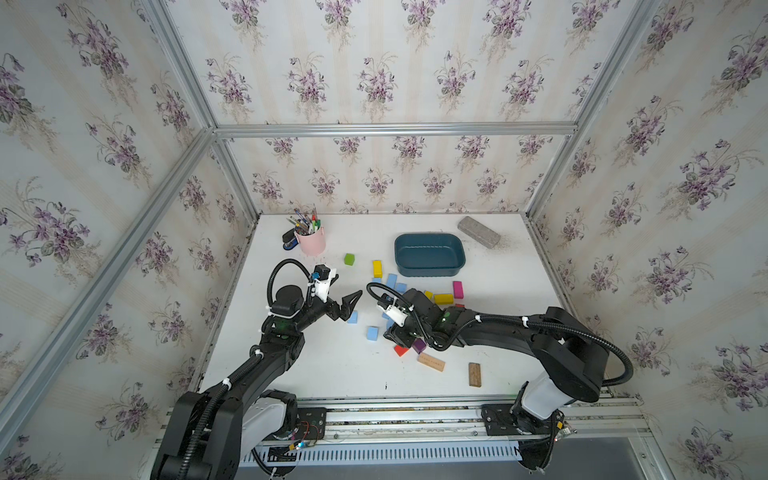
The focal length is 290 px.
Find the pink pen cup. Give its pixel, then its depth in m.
(313, 244), 1.033 m
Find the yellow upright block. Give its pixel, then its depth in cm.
(377, 265), 105.0 cm
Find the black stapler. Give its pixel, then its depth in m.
(290, 239), 1.091 m
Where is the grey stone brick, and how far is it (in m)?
(479, 231), 1.137 m
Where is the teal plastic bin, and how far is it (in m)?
(417, 254), 1.100 m
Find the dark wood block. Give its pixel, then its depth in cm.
(474, 368), 82.6 cm
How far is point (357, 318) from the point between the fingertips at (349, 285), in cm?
16.1
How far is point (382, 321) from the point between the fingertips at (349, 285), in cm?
19.0
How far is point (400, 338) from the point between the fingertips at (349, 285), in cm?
19.9
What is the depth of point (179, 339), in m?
0.816
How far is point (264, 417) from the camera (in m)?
0.563
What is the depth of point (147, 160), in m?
0.711
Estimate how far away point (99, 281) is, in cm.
56.3
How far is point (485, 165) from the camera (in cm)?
111.1
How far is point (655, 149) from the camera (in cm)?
73.5
